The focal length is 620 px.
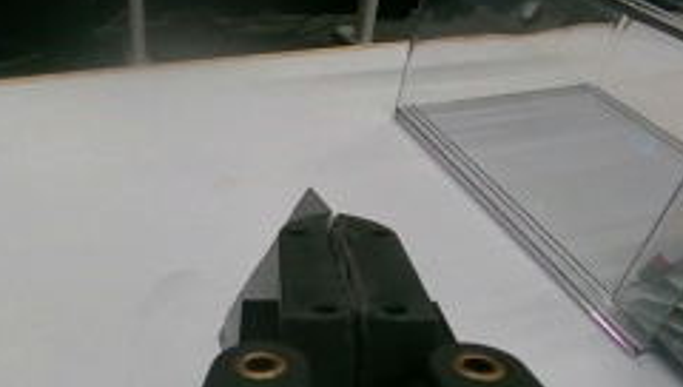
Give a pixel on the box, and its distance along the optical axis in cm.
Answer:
[579, 106], 24.7 cm

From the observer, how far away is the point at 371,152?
0.33 meters

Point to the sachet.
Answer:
[266, 283]

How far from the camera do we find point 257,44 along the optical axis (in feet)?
6.27

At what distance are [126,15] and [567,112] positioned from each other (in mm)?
1676

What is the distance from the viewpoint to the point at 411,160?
0.33 metres

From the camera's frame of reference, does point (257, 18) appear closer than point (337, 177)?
No

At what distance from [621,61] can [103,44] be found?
5.713 ft

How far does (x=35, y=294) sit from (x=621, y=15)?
0.759ft

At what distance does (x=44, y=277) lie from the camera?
0.23 metres

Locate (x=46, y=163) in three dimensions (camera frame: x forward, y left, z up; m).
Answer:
(0.283, 0.141, 0.015)

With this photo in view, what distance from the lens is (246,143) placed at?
322 mm

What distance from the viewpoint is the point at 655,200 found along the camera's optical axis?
0.22 m

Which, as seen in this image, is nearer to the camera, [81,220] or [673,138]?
[673,138]

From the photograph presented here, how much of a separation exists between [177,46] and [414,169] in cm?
165.7

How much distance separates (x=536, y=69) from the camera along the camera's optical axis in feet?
0.86

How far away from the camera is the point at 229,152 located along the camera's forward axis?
313mm

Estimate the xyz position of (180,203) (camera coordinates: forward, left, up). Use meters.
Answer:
(0.275, 0.073, -0.005)

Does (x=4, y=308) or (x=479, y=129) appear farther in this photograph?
(x=479, y=129)
